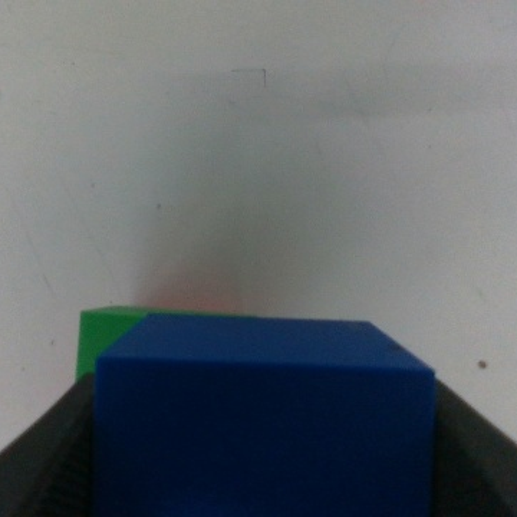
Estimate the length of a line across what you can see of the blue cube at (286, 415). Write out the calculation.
True span ≈ 5.2 cm
Opposite edges: (95, 415), (432, 415)
Span in the image = 432 - 95 = 337 px
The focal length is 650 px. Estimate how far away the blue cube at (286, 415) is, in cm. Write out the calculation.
Distance from the camera = focal length * true span / span in the image = 650 * 5.2 / 337 = 10.0 cm
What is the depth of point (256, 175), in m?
0.277
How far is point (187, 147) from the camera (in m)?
0.278
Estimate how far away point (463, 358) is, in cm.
27.1
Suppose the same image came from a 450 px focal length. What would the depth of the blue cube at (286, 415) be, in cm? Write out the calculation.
Distance from the camera = focal length * true span / span in the image = 450 * 5.2 / 337 = 6.9 cm
